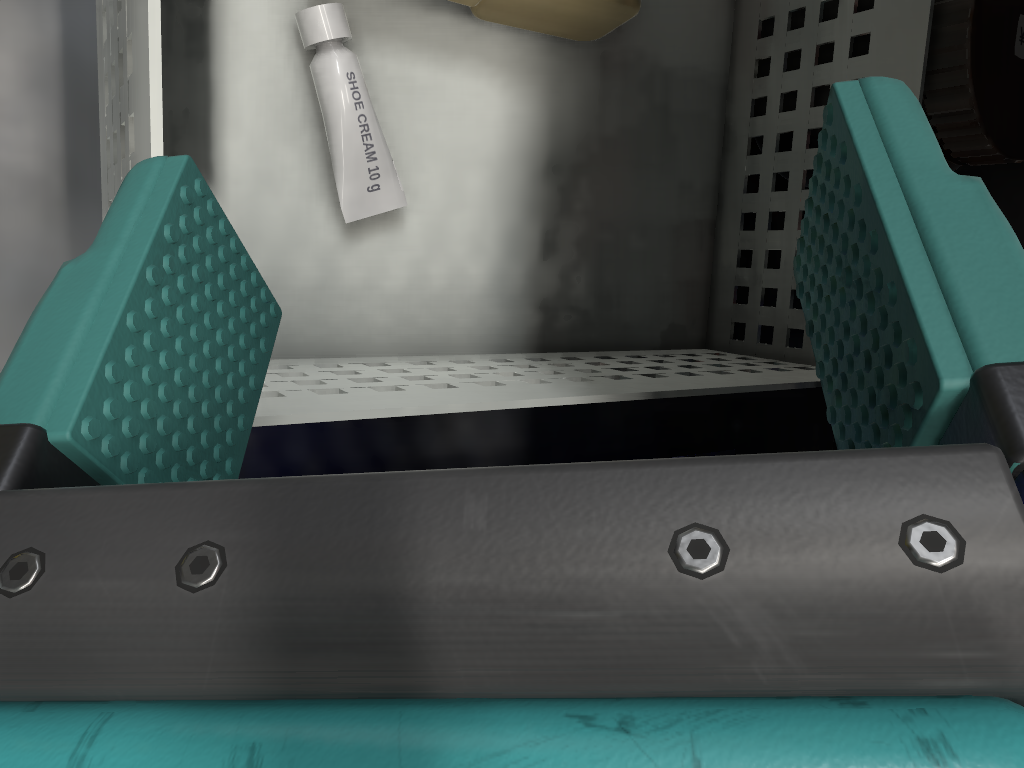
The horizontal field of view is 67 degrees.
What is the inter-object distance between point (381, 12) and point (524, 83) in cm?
7.1

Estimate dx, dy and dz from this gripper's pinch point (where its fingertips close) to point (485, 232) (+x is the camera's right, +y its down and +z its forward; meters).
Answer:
(-0.012, -0.040, 0.217)

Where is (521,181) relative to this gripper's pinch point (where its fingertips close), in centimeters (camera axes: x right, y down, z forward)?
(0.4, -6.4, 22.3)

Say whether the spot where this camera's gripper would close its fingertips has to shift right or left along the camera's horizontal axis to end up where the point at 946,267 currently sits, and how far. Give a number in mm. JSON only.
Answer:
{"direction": "right", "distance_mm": 47}

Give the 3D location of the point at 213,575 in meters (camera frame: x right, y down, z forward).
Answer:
(-0.026, 0.017, 0.068)

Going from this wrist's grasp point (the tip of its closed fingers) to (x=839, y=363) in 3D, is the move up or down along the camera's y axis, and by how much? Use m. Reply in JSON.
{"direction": "down", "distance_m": 0.025}

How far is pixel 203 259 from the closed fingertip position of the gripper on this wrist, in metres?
0.050

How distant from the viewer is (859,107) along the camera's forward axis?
0.335 ft

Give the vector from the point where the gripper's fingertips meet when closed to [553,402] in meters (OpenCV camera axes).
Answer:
(0.013, 0.034, 0.118)

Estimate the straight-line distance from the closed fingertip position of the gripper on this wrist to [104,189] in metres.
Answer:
0.189

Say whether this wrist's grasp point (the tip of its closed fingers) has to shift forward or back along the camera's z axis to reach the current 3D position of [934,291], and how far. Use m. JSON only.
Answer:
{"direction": "back", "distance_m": 0.045}

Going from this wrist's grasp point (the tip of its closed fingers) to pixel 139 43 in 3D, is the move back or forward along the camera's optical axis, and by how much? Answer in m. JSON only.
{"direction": "forward", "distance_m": 0.053}

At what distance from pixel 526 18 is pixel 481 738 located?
0.323 m

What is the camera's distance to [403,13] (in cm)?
31.0

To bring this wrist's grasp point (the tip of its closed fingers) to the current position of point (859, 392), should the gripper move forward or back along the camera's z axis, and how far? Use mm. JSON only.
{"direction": "back", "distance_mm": 26}

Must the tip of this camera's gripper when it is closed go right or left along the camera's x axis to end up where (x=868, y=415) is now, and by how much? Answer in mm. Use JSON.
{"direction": "right", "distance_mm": 46}

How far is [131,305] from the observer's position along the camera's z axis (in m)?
0.103

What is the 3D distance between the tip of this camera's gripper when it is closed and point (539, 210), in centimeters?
23.7

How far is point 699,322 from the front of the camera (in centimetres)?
42.7

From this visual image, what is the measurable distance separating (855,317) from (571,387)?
0.554ft
